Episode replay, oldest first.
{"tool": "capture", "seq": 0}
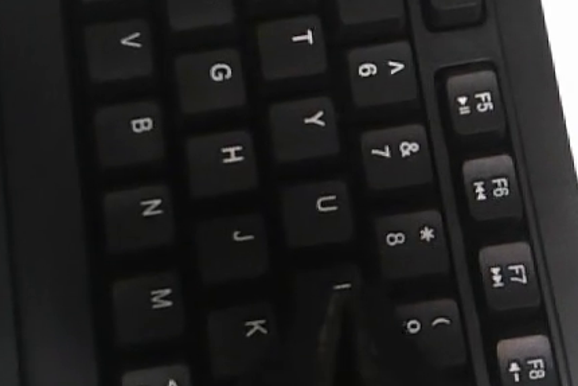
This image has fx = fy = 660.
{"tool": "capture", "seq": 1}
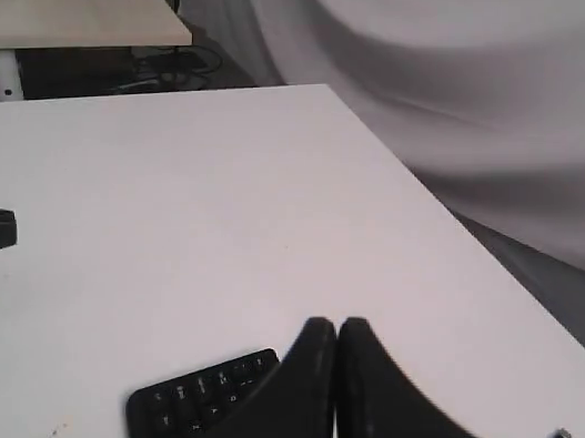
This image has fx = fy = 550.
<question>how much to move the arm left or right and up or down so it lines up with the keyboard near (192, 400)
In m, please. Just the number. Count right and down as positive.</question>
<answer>(-0.122, 0.242)</answer>
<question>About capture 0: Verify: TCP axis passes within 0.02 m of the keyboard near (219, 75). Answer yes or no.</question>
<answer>no</answer>
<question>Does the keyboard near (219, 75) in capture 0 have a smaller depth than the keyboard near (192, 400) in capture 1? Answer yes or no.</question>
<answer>yes</answer>
